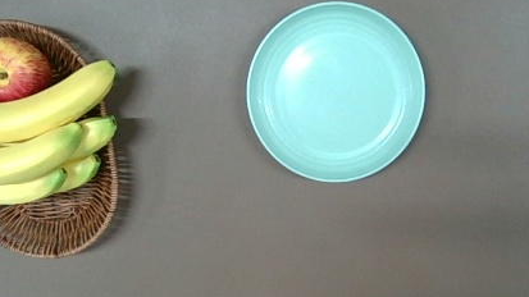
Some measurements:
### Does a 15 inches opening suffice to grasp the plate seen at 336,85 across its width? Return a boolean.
true

